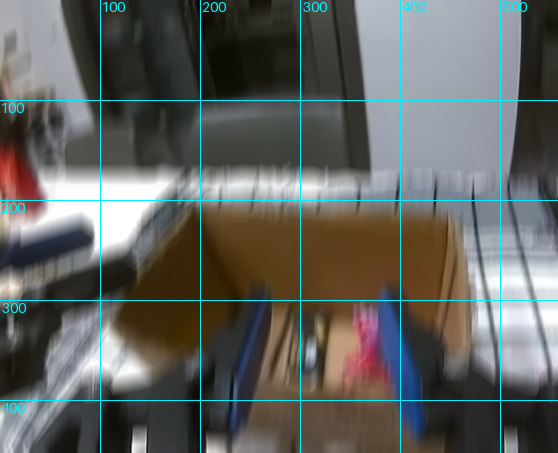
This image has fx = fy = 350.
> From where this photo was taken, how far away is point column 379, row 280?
About 30.1 centimetres
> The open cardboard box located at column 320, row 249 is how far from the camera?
About 29.9 centimetres
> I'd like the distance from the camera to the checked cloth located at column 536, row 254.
About 35.7 centimetres
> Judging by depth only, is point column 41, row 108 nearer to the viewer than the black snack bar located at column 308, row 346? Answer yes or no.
No
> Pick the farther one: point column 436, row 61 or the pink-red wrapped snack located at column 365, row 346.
Point column 436, row 61
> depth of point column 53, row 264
About 16.4 centimetres
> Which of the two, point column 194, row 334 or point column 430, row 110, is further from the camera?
Point column 430, row 110
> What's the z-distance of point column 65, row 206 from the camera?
About 76.8 centimetres
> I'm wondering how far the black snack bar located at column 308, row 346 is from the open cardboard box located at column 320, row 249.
About 10.5 centimetres
